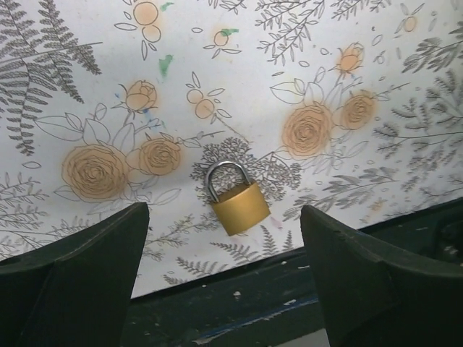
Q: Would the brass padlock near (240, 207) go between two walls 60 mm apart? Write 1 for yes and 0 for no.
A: 1
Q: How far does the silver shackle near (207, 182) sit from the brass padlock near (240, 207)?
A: 29 mm
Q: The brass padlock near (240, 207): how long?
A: 54 mm
